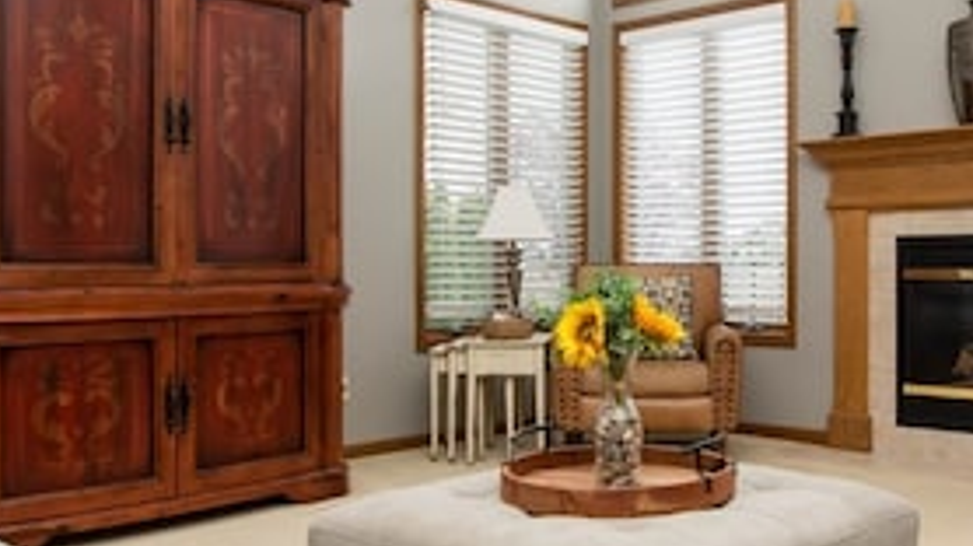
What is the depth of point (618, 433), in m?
2.238
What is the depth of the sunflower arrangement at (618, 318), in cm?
228.7
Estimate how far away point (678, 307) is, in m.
5.352
